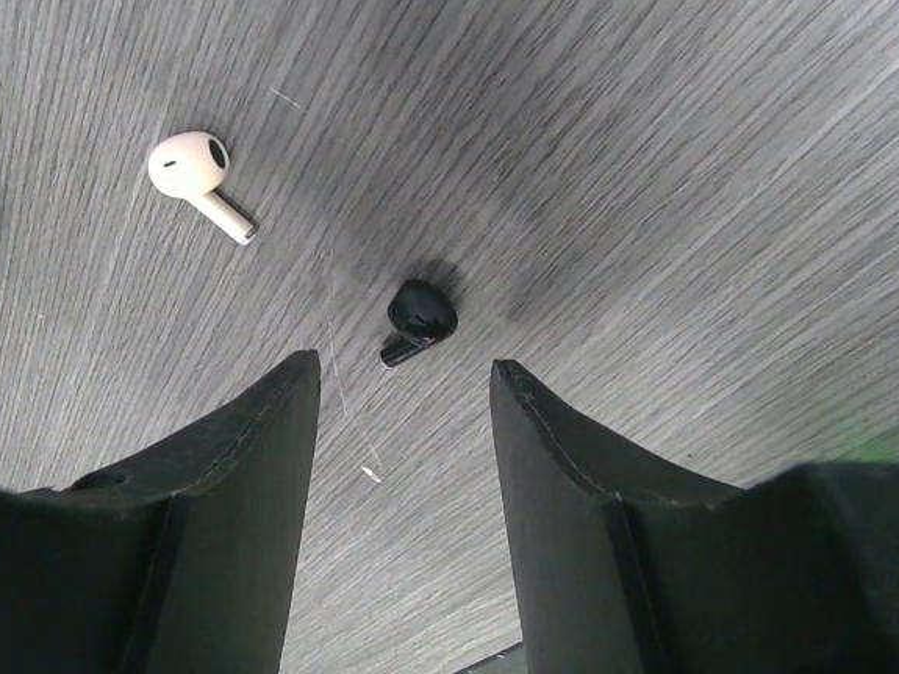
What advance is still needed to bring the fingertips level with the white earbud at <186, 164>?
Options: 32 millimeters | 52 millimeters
32 millimeters
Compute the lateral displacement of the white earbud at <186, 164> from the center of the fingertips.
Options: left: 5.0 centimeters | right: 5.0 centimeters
left: 5.0 centimeters
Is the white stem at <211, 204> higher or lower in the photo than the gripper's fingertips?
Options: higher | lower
higher
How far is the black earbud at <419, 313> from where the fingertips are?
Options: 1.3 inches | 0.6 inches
0.6 inches
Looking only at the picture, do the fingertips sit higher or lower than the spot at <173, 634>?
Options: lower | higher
higher
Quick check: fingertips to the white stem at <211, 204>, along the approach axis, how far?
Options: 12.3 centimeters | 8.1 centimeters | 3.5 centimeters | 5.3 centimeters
3.5 centimeters
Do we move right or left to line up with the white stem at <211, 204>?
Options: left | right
left
